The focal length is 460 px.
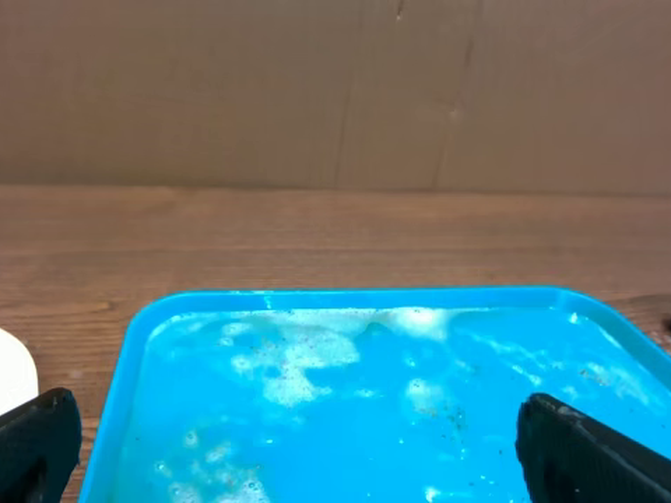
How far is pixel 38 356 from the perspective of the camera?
1.012 feet

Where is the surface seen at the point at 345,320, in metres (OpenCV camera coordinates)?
(0.008, 0.058, 0.382)

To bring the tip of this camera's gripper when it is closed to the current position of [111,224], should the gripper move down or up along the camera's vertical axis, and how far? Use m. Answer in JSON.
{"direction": "up", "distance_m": 0.064}

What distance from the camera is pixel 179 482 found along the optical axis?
0.795ft

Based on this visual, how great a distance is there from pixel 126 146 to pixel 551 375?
0.522 metres

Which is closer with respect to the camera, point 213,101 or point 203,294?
point 203,294

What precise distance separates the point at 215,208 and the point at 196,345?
248mm

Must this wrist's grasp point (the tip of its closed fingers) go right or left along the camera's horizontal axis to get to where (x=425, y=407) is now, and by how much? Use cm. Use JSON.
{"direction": "right", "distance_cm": 6.9}

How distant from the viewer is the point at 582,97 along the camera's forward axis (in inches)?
25.06

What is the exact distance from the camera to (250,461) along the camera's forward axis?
0.259m

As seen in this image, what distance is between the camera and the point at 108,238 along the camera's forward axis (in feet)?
1.507

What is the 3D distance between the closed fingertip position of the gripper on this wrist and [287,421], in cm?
20.8

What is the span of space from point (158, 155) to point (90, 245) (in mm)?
172

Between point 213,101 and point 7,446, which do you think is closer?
point 7,446

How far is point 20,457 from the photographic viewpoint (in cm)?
7.1

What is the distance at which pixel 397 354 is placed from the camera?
35.5cm

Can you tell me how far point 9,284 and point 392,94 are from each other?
0.469 m

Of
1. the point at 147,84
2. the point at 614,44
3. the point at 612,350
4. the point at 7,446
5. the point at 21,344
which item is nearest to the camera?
the point at 7,446

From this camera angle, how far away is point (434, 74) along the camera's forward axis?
1.888 feet

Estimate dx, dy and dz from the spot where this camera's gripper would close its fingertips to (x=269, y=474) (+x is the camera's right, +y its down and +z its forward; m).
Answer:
(-0.029, 0.093, 0.160)

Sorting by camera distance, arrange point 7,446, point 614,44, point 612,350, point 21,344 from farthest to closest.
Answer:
point 614,44 → point 612,350 → point 21,344 → point 7,446

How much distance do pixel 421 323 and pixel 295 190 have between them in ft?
0.973

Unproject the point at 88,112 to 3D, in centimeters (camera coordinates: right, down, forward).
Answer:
(-29.8, -16.8, 52.5)

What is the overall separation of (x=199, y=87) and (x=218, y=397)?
38.5 cm

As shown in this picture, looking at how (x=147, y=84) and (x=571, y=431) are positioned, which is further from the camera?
(x=147, y=84)

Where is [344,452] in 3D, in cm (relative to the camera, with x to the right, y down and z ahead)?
(0.5, 12.1, 27.4)

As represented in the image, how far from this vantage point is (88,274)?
0.400 meters
